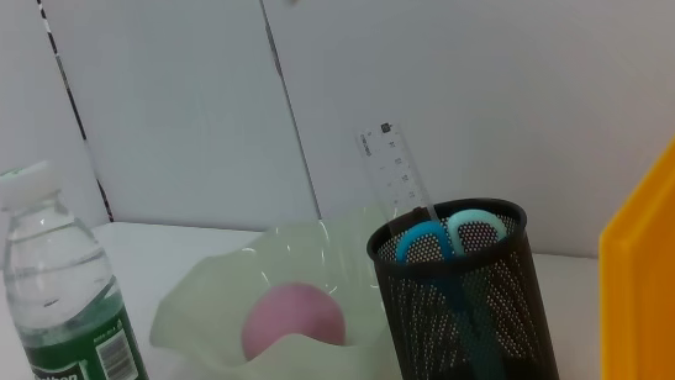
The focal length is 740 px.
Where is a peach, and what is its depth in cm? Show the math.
Position in the image: (291, 325)
Edges: (243, 326), (339, 310)
Apparent size = √((339 - 243)² + (326 - 310)²) = 97 px
Real size ≈ 6.2 cm
Distance from the camera = focal length · real size / apparent size = 740 · 6.2 / 97 = 47.3 cm
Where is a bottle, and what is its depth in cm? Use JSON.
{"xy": [61, 306], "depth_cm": 42.4}
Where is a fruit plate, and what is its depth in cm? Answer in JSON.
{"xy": [202, 337], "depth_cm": 50.1}
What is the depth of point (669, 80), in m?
0.472
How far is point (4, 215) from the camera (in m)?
0.925
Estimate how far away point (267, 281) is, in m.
0.587
